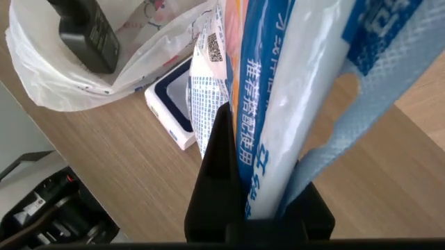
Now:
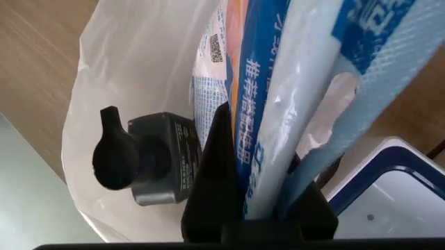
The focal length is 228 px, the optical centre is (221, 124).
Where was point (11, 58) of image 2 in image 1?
out of view
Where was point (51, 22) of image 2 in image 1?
out of view
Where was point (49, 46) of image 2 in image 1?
out of view
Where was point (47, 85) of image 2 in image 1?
out of view
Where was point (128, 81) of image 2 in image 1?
out of view
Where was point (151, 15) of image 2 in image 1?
out of view
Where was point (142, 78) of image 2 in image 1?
out of view
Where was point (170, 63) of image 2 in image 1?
out of view
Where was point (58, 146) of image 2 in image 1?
out of view
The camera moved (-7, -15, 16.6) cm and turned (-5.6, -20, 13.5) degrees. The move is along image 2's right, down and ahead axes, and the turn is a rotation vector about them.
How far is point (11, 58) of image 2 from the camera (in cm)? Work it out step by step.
In image 1: out of view, so can't triangulate
Estimated depth: about 33.4 cm
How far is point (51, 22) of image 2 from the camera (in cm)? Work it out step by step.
In image 1: out of view, so can't triangulate
Estimated depth: about 32.5 cm
